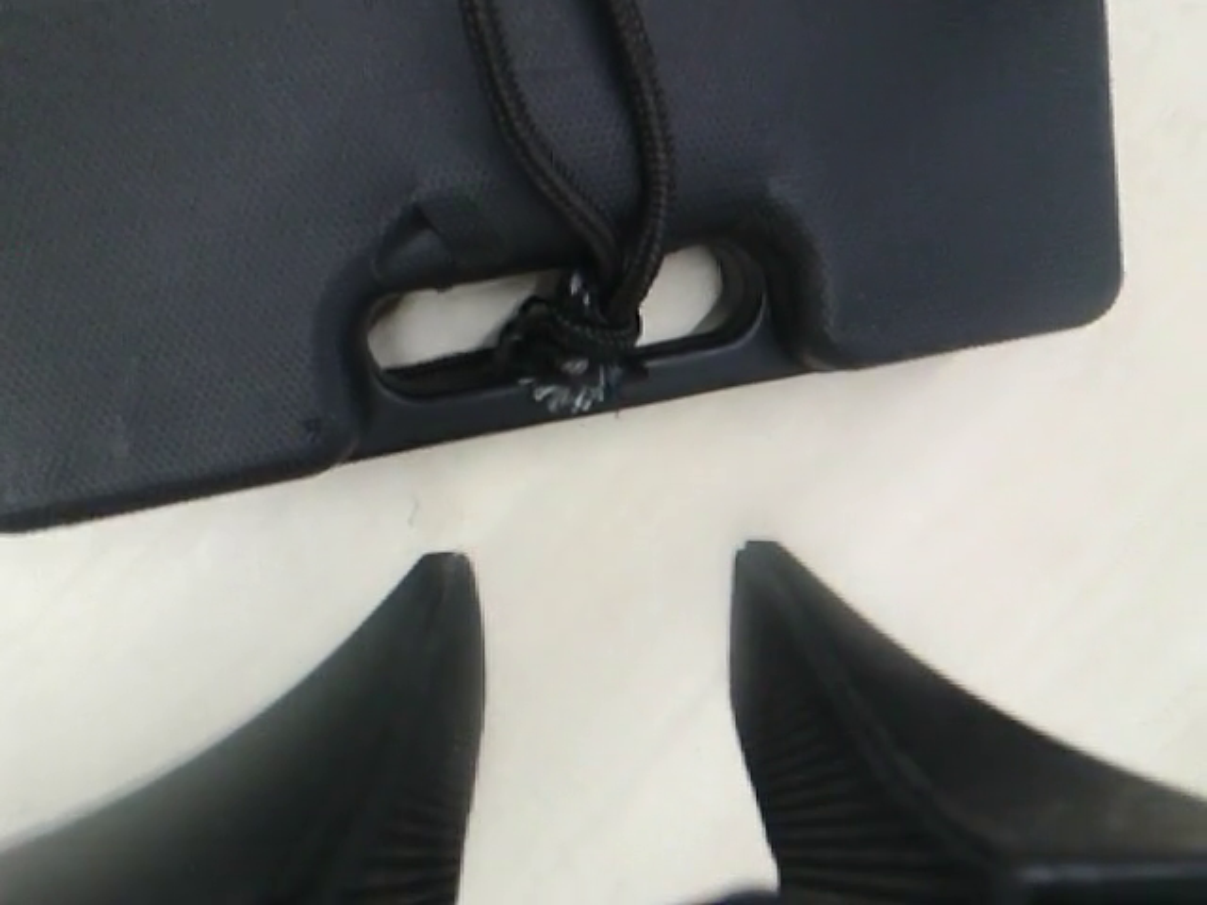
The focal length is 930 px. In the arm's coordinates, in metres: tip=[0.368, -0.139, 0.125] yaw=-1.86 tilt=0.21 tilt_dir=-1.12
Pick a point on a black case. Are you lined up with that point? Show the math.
Black case: pixel (232, 170)
Spot straight below the gripper: (522, 411)
Error right in the image ≈ -0.062 m
Error up in the image ≈ 0.064 m
Image right, in the arm's axes = (cos(yaw), sin(yaw)) = (cos(-1.86), sin(-1.86)) = (-0.285, -0.958)
Image up, in the arm's axes = (-sin(yaw), cos(yaw)) = (0.958, -0.285)
Move = error right × image right + error up × image up = -0.062 × (-0.285, -0.958) + 0.064 × (0.958, -0.285) = (0.079, 0.041) m
New position = tip + move = (0.368, -0.139) + (0.079, 0.041) = (0.447, -0.098) m
Distance to move = √(0.079² + 0.041²) = 0.089 m
Lined up (within 0.02 m)? 0.089 ≥ 0.02, so no
